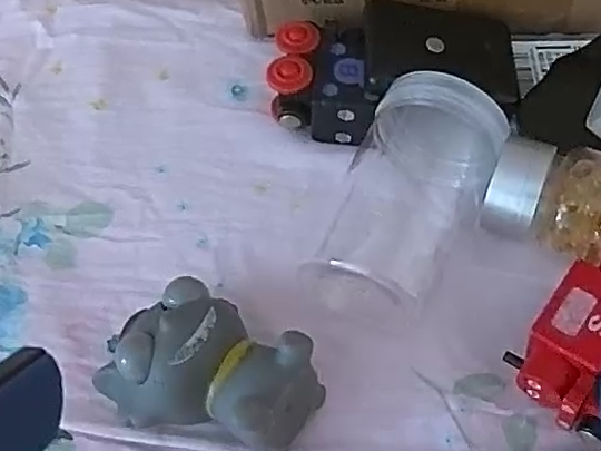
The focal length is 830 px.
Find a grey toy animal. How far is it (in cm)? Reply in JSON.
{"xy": [185, 364], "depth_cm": 26.1}
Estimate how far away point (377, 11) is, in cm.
35.5
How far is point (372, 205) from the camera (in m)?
0.286
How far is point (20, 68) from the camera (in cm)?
38.8
